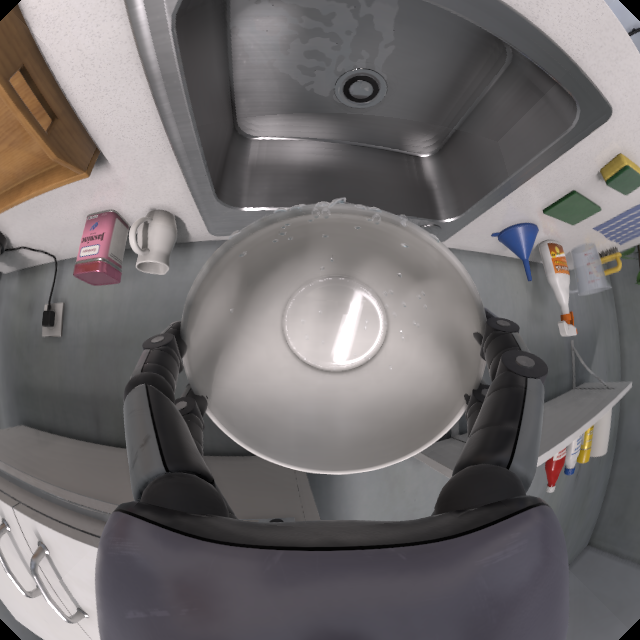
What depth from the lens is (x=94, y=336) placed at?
441mm

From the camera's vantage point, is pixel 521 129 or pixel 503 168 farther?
pixel 503 168

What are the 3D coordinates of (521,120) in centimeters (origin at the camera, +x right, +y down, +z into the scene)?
(31.5, -31.2, 24.0)

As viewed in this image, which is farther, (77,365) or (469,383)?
(77,365)

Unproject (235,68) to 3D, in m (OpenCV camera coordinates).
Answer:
(-0.130, -0.388, 0.260)

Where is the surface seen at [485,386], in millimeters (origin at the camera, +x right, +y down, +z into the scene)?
(84, 34, 113)

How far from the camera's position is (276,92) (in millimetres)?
323

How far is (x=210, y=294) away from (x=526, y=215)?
0.62 meters

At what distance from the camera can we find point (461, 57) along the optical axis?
22.2cm

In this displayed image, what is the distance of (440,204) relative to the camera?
0.48 metres

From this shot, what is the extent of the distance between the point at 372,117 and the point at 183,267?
0.49 m

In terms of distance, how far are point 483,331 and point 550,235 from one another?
0.70 m

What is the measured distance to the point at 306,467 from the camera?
0.477ft

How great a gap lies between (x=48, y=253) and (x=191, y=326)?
68.4 cm

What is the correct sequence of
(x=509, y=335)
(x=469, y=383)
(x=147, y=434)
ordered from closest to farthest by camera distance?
(x=147, y=434) < (x=509, y=335) < (x=469, y=383)

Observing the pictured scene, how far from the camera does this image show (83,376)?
42.1 cm

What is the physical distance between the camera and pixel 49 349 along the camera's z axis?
0.41 meters

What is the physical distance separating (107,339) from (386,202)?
654 mm

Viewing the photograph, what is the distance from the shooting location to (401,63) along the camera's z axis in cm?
26.0

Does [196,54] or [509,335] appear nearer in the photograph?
[509,335]

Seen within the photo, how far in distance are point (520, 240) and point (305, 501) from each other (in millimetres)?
667

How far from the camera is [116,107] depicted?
6.05 inches

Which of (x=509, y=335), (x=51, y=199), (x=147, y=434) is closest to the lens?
(x=147, y=434)
